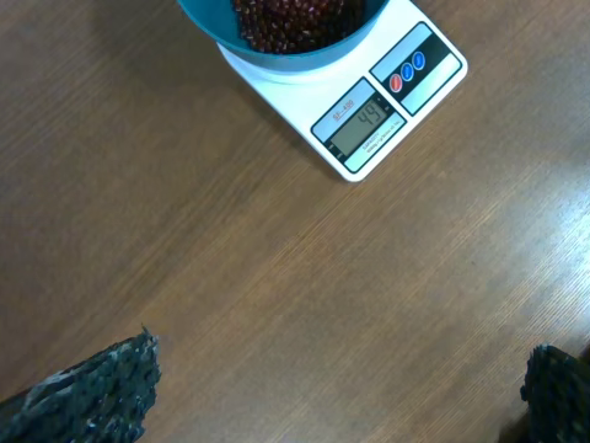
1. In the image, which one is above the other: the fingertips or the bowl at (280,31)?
In the image, the bowl at (280,31) is above the fingertips.
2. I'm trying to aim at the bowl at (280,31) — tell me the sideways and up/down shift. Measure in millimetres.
Approximately 56 mm left and 69 mm up.
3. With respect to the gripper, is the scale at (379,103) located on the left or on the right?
Hmm, right.
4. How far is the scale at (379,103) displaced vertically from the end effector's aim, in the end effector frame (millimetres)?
Should be 11 mm up.
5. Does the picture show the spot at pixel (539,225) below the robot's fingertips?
No.
